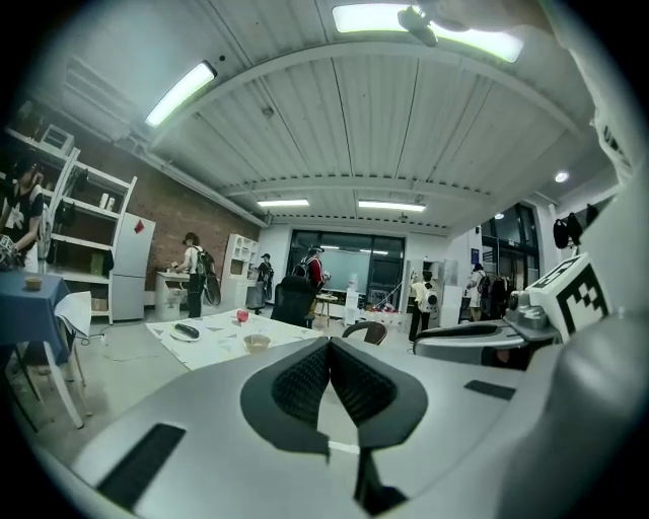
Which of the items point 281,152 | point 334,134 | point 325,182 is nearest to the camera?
point 334,134

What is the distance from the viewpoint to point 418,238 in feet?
12.35

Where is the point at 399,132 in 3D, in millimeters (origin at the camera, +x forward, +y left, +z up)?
(1376, -835, 1520)

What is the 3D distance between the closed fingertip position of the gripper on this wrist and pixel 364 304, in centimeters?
426.6

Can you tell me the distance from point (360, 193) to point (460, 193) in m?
1.83

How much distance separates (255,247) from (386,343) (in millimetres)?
4235

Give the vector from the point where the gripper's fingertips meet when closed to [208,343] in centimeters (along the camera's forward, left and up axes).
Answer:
(41.2, 52.4, -29.9)

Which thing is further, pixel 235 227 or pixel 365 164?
pixel 235 227

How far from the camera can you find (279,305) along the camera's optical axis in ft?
5.71

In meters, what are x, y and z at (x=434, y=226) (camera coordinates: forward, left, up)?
(3.625, -2.909, 0.970)

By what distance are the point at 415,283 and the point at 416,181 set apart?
2.16m

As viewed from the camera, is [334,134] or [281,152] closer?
[334,134]

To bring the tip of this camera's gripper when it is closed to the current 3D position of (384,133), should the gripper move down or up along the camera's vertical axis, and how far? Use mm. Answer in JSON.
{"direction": "up", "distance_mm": 1589}

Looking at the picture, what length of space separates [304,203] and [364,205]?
3.819ft

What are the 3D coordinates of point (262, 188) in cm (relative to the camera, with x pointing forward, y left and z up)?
(278.0, 131.3, 149.7)

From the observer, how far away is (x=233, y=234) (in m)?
3.58

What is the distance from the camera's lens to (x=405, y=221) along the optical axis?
12.363 feet

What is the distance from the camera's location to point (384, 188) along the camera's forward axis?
7.380 ft

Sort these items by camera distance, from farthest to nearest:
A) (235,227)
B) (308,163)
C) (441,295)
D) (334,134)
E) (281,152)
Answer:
(235,227) → (441,295) → (308,163) → (281,152) → (334,134)

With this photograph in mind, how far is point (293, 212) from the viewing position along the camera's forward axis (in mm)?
4291

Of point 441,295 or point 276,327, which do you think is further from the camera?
point 441,295

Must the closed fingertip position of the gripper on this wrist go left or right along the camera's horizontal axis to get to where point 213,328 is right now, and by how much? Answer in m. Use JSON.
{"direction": "left", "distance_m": 0.612}

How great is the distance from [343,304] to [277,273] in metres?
2.09

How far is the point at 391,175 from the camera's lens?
2181 mm

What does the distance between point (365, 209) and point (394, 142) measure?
6.541ft

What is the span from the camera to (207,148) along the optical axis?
5.827 feet

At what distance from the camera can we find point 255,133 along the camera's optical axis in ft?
5.25
